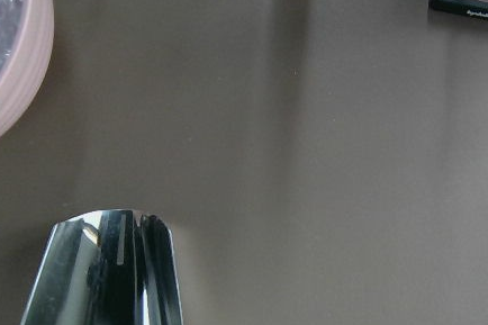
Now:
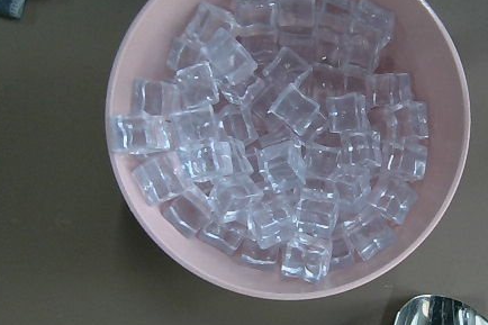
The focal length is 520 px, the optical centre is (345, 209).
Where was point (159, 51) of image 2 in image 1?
out of view
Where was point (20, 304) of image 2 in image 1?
out of view
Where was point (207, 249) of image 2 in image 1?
out of view
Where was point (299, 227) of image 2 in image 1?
out of view
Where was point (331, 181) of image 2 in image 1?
out of view
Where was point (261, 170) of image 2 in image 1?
out of view
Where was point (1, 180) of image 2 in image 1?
out of view
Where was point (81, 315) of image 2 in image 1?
out of view
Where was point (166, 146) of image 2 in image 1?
out of view
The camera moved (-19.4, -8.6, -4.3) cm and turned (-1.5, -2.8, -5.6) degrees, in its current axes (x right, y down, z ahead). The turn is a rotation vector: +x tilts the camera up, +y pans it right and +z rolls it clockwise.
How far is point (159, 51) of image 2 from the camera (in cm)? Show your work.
Same point in image 1: out of view, so can't triangulate
Depth by eye ~ 30.5 cm
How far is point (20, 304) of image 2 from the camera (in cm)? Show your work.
Same point in image 1: out of view, so can't triangulate
Depth by eye ~ 36.9 cm
